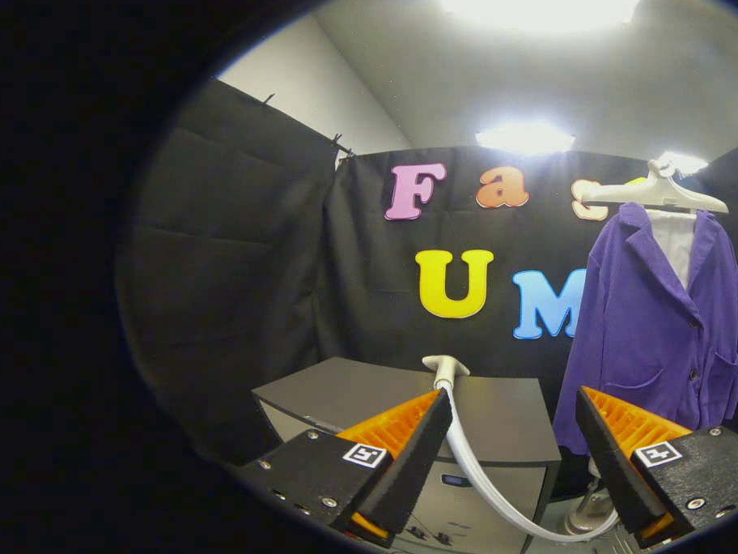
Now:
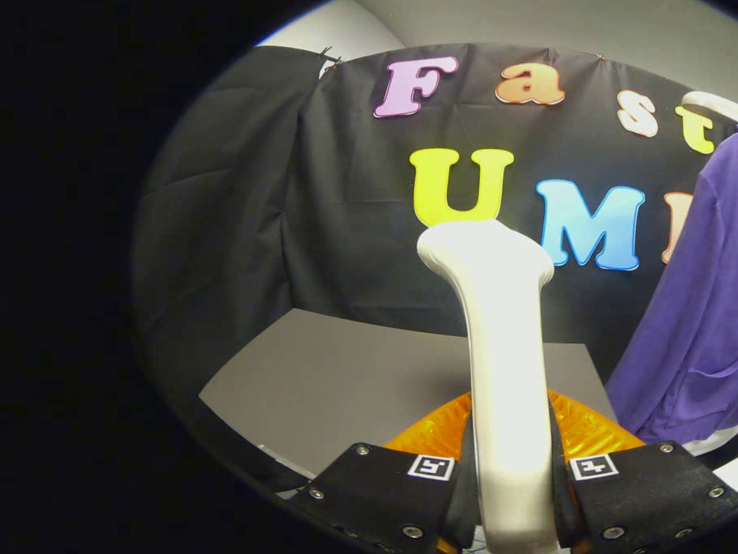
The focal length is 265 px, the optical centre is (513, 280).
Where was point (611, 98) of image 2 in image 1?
[567, 190]
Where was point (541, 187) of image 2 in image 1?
[516, 278]
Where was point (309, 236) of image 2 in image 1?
[336, 312]
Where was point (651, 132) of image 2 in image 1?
[602, 216]
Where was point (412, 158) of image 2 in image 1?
[417, 258]
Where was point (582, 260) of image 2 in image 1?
[554, 332]
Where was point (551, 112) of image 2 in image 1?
[520, 213]
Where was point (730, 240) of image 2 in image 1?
[610, 293]
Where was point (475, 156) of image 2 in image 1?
[464, 256]
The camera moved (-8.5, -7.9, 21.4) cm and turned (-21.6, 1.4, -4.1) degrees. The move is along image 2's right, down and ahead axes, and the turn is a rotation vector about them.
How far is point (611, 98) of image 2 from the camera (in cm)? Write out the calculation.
In image 1: (567, 190)
Lens distortion: too large to triangulate
Estimated depth ≈ 66.5 cm
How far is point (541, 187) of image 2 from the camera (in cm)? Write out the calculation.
In image 1: (516, 278)
Lens distortion: too large to triangulate
Estimated depth ≈ 74.7 cm
